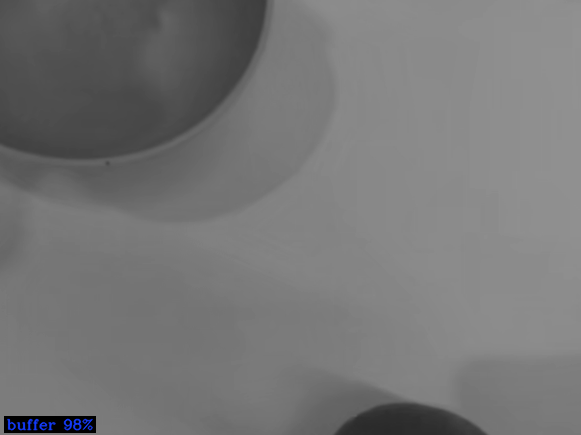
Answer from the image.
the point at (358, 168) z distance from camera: 357 mm
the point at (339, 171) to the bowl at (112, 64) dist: 149 mm
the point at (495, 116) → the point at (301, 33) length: 137 mm
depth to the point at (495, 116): 370 mm
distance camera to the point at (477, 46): 390 mm
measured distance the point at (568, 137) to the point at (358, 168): 133 mm
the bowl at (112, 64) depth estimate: 348 mm
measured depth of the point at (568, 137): 363 mm
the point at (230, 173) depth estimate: 354 mm
